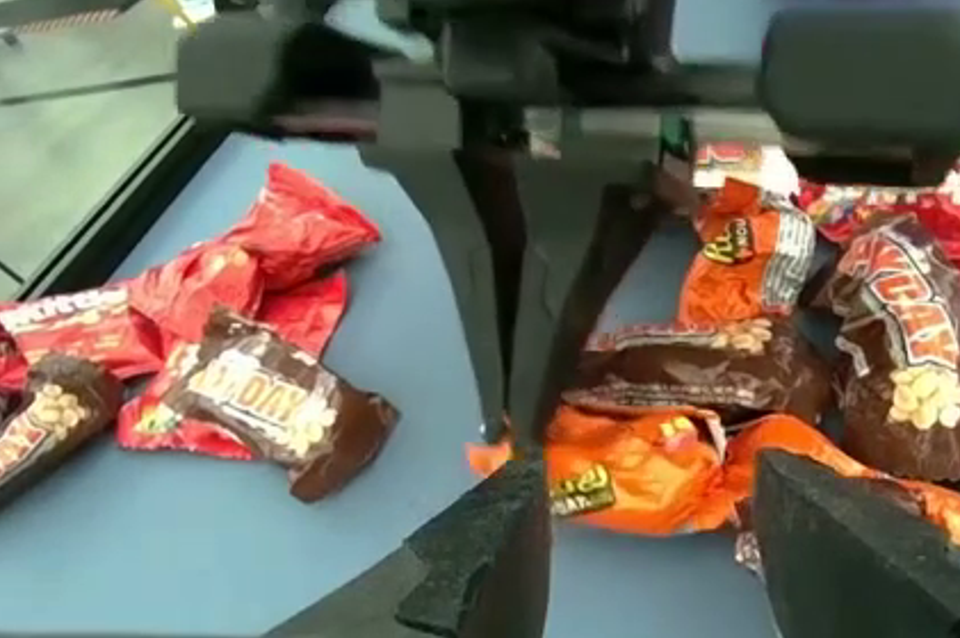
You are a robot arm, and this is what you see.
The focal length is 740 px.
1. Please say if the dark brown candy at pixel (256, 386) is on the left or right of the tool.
Left, that's it.
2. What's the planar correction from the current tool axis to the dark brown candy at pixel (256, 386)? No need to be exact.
It's 12 cm left and 3 cm down in the gripper's frame.
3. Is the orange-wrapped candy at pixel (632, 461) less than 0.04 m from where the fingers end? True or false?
false
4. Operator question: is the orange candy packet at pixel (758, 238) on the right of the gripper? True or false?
true
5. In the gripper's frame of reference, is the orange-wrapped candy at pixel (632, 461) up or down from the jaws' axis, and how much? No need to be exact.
You'd move 3 cm down.
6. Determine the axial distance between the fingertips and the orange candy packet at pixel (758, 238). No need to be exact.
Around 13 cm to go.
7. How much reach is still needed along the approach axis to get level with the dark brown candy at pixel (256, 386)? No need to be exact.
Around 13 cm to go.
